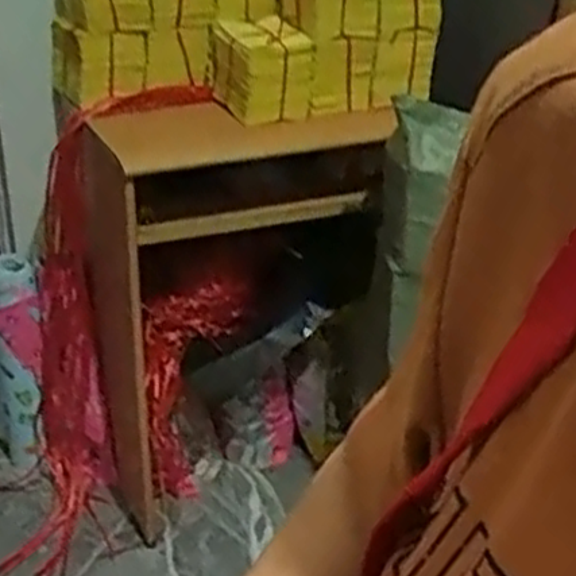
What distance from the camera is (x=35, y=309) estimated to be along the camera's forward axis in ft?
6.788

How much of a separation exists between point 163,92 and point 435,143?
0.595m

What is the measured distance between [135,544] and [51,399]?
0.376 m

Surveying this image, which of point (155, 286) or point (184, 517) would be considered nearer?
point (155, 286)

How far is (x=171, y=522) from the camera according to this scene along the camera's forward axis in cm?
199.2

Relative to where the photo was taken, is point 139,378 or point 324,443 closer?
point 139,378

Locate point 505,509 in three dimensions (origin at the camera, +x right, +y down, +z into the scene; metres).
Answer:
(0.045, 0.046, 0.198)

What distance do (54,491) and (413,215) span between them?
109.4 cm

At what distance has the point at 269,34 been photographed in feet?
6.026

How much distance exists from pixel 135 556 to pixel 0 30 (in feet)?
3.725

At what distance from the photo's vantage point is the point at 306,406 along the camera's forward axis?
2.201m

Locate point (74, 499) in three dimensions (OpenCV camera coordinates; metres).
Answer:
(-0.466, 0.463, 2.091)

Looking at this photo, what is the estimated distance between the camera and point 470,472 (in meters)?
0.216

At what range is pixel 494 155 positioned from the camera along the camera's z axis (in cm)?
26.0

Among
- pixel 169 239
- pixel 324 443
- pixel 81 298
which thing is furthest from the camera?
pixel 324 443

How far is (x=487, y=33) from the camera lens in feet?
5.838

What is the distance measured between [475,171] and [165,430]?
1775 mm

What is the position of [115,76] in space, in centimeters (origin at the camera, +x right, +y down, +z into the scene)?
(-33.1, -40.5, 187.4)

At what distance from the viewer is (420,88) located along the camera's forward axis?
1.889 meters

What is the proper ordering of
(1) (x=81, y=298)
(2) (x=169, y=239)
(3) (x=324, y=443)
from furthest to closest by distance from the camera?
(3) (x=324, y=443), (1) (x=81, y=298), (2) (x=169, y=239)

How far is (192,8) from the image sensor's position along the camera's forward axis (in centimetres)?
184.7

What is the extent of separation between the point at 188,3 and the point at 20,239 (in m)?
0.663
